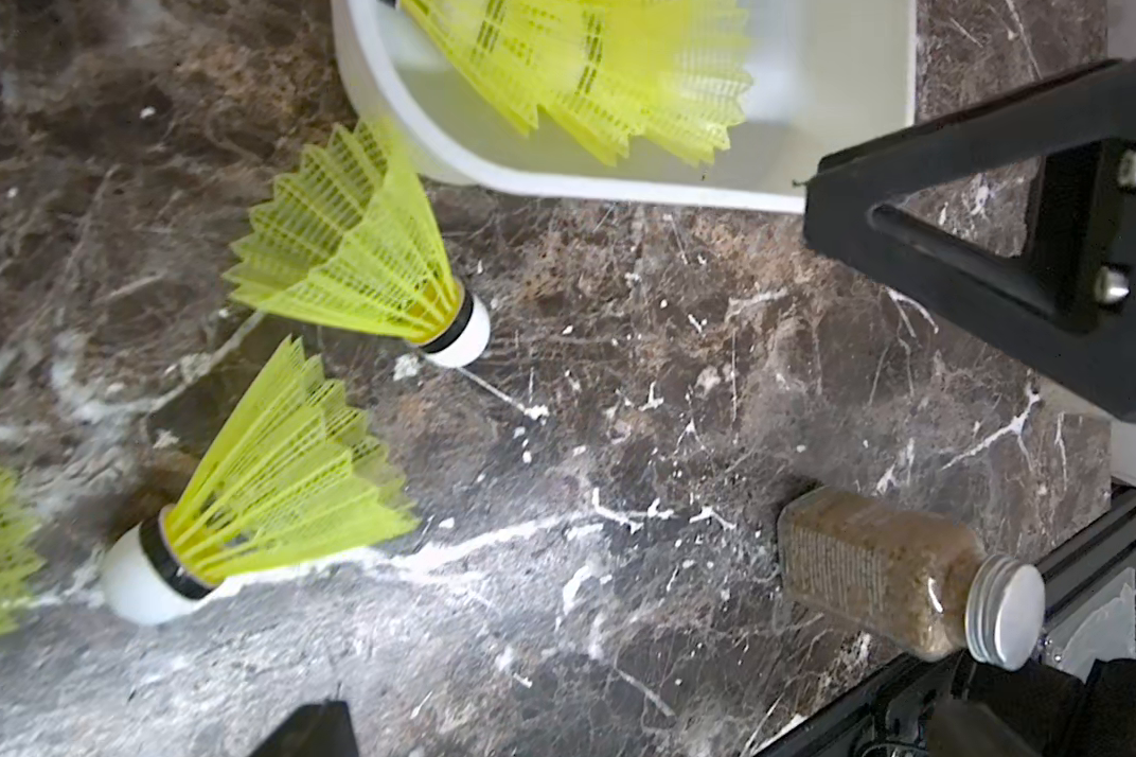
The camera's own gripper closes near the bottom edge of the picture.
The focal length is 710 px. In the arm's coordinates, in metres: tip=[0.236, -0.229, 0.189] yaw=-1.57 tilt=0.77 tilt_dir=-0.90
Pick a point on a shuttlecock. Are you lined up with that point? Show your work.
Shuttlecock: at (290, 495)
Spot straight below the gripper: (361, 520)
Gap right in the picture ≈ -0.017 m
Gap up in the picture ≈ 0.007 m
Picture right, in the arm's axes = (cos(yaw), sin(yaw)) = (cos(-1.57), sin(-1.57)) = (0.001, -1.000)
Picture up, in the arm's axes = (-sin(yaw), cos(yaw)) = (1.000, 0.001)
Move = gap right × picture right + gap up × picture up = -0.017 × (0.001, -1.000) + 0.007 × (1.000, 0.001) = (0.007, 0.017) m
New position = tip + move = (0.236, -0.229) + (0.007, 0.017) = (0.243, -0.212) m
Distance to move = √(0.007² + 0.017²) = 0.018 m
Lined up (within 0.02 m)? 0.018 < 0.02, so yes
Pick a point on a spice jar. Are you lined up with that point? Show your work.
Spice jar: at (898, 569)
Spot straight below the gripper: (361, 520)
Gap right in the picture ≈ 0.225 m
Gap up in the picture ≈ -0.053 m
Picture right, in the arm's axes = (cos(yaw), sin(yaw)) = (cos(-1.57), sin(-1.57)) = (0.001, -1.000)
Picture up, in the arm's axes = (-sin(yaw), cos(yaw)) = (1.000, 0.001)
Move = gap right × picture right + gap up × picture up = 0.225 × (0.001, -1.000) + (-0.053) × (1.000, 0.001) = (-0.053, -0.225) m
New position = tip + move = (0.236, -0.229) + (-0.053, -0.225) = (0.183, -0.454) m
Distance to move = √((-0.053)² + (-0.225)²) = 0.231 m
Lined up (within 0.02 m)? 0.231 ≥ 0.02, so no
